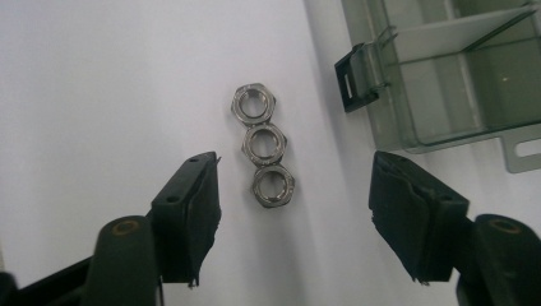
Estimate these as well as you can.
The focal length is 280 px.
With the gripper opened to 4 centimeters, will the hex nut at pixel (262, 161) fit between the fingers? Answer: yes
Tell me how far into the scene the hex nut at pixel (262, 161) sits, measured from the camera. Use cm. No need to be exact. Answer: 14
